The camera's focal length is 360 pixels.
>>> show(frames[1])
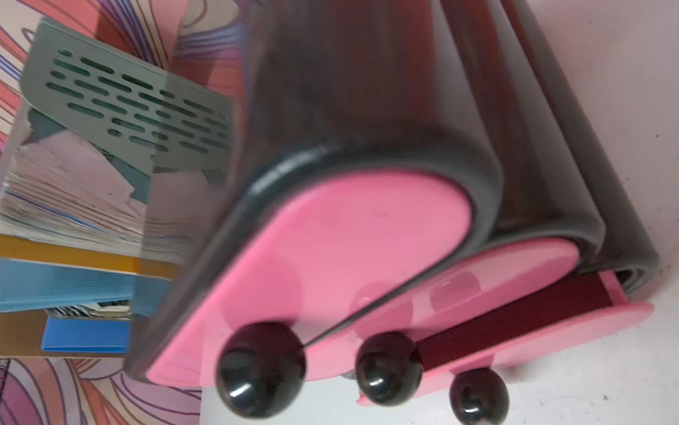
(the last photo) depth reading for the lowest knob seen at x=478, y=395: 6.5 inches.
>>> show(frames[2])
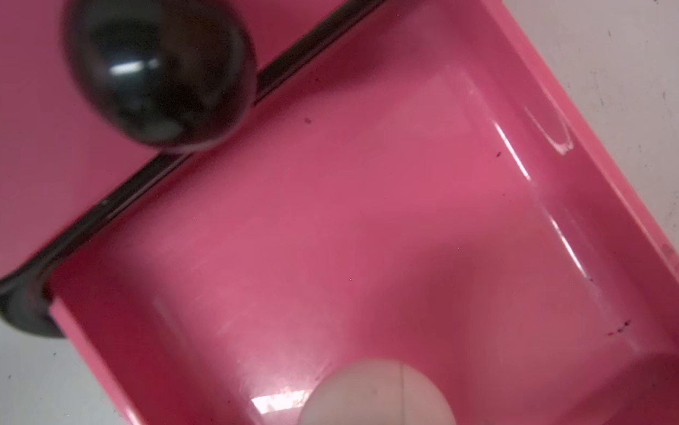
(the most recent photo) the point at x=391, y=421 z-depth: 3.0 inches.
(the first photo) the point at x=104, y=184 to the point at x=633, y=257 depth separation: 8.9 inches.
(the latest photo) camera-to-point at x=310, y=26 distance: 4.0 inches.
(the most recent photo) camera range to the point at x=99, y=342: 5.2 inches.
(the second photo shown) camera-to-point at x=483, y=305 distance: 5.5 inches.
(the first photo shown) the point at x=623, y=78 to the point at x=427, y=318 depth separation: 1.6 inches.
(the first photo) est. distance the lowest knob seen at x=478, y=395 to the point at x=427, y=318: 2.1 inches.
